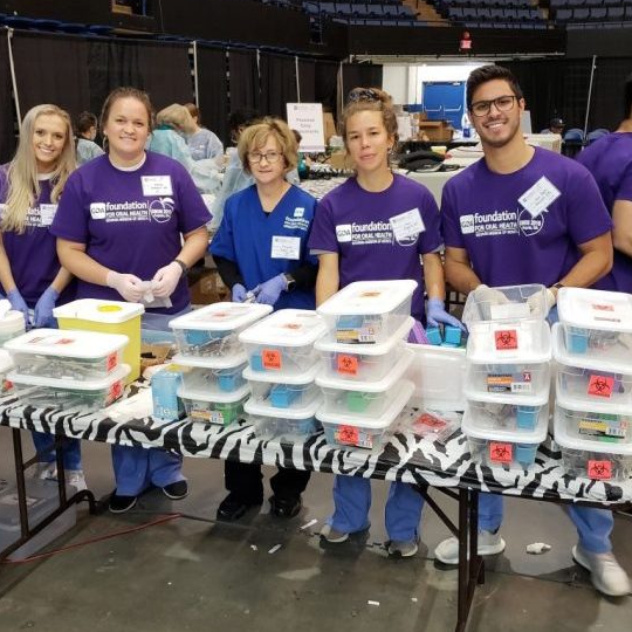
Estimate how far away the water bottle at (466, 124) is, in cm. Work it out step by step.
Opposite edges: (466, 111), (468, 138)
Actual span ≈ 38.9 cm
Apparent span = sqrt((468 - 466)^2 + (138 - 111)^2) = 27 px
Focal length ≈ 720 px
Depth = focal length * actual span / apparent span = 720 * 38.9 / 27 = 1037.3 cm
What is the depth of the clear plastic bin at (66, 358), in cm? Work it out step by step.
Opposite edges: (4, 347), (123, 358)
Actual span ≈ 32.5 cm
Apparent span = sqrt((123 - 4)^2 + (358 - 347)^2) = 120 px
Depth = focal length * actual span / apparent span = 720 * 32.5 / 120 = 195.0 cm
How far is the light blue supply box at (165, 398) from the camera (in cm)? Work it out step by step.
Opposite edges: (165, 368), (168, 421)
Actual span ≈ 14.2 cm
Apparent span = sqrt((168 - 165)^2 + (421 - 368)^2) = 53 px
Depth = focal length * actual span / apparent span = 720 * 14.2 / 53 = 192.9 cm
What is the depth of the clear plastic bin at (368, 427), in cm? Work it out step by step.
Opposite edges: (318, 420), (415, 388)
Actual span ≈ 24.4 cm
Apparent span = sqrt((415 - 318)^2 + (420 - 388)^2) = 102 px
Depth = focal length * actual span / apparent span = 720 * 24.4 / 102 = 172.2 cm
